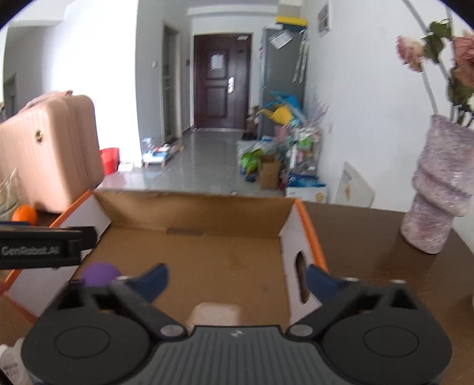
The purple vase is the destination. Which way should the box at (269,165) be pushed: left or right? Right
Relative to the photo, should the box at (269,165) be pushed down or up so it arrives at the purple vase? Down
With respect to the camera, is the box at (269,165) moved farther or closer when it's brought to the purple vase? Closer
